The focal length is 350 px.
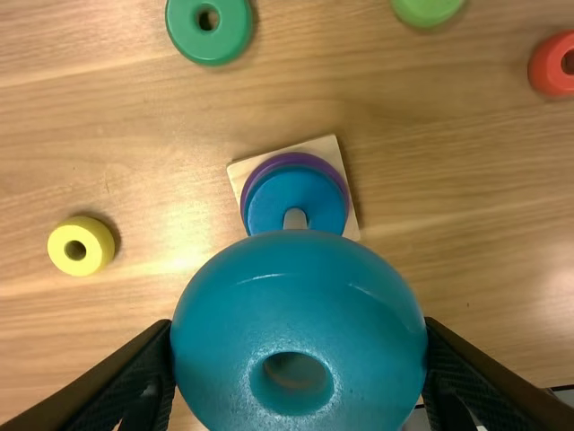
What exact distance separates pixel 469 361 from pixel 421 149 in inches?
9.23

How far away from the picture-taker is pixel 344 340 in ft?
0.246

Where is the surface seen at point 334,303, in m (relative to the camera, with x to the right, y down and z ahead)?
(0.009, 0.019, 0.073)

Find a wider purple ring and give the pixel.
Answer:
(287, 158)

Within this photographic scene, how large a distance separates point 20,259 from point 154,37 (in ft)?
0.715

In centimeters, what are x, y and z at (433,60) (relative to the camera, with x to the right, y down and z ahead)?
(10.6, -11.3, 25.7)

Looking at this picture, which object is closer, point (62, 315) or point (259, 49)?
point (259, 49)

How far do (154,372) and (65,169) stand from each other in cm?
26.4

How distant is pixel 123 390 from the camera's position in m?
0.062

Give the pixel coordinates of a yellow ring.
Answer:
(81,246)

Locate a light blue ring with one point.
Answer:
(296, 300)

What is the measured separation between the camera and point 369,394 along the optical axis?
0.079m

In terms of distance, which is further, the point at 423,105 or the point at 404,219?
the point at 404,219

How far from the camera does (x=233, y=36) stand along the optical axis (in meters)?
0.235

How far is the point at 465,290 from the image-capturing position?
1.008 feet

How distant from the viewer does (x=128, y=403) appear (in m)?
0.062

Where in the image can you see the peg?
(294,218)

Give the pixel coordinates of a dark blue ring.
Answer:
(278, 203)

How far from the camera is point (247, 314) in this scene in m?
0.075

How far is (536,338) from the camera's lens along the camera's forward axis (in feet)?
1.053

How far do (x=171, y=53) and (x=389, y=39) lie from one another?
6.26 inches

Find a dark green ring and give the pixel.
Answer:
[208, 29]

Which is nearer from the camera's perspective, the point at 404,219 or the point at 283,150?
the point at 283,150
